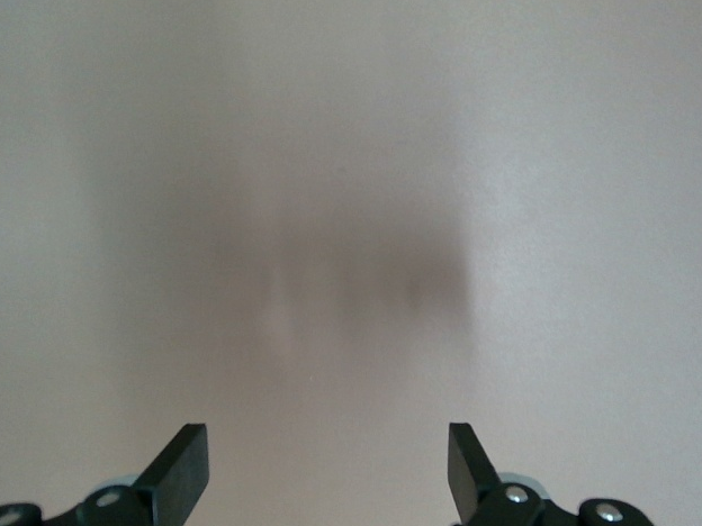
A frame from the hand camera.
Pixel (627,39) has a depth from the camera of 211 millimetres.
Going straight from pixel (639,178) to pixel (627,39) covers 67 millimetres.
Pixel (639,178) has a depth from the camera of 218 millimetres.
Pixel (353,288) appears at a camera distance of 259 millimetres.
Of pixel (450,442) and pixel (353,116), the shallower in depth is pixel (450,442).
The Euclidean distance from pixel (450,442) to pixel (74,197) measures 277 millimetres.
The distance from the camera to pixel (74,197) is 286 millimetres.
